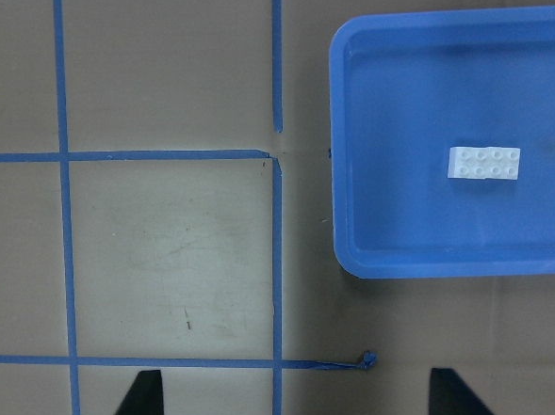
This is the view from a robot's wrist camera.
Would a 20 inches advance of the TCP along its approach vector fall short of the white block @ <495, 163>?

no

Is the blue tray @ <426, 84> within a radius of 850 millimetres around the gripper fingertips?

yes

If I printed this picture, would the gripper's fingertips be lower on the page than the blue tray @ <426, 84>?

Yes.

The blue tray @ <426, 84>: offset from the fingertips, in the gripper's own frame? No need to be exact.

In the gripper's frame, the offset from the fingertips to the blue tray @ <426, 84> is 16 centimetres to the right, 16 centimetres up and 32 centimetres forward.

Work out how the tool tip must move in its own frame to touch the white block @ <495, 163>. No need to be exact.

Shift 22 centimetres to the right, 8 centimetres up and 30 centimetres forward.

